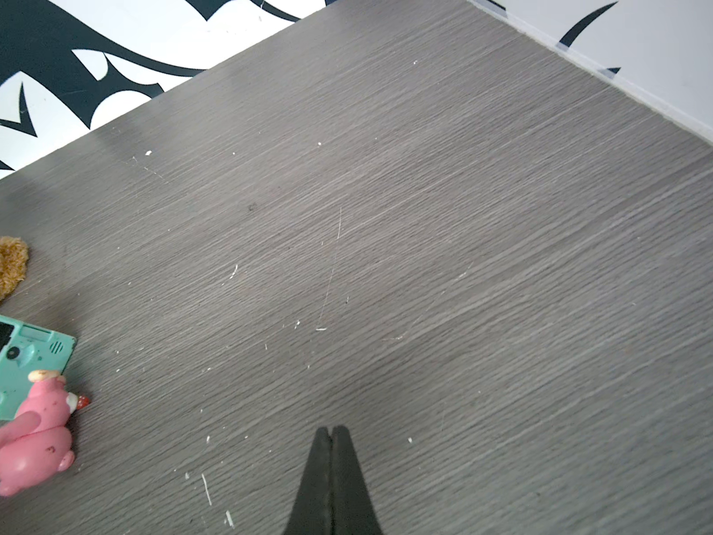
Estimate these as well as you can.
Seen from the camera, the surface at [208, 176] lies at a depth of thirty centimetres.
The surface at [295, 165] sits twenty-eight centimetres from the camera.
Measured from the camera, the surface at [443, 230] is twenty-two centimetres away.
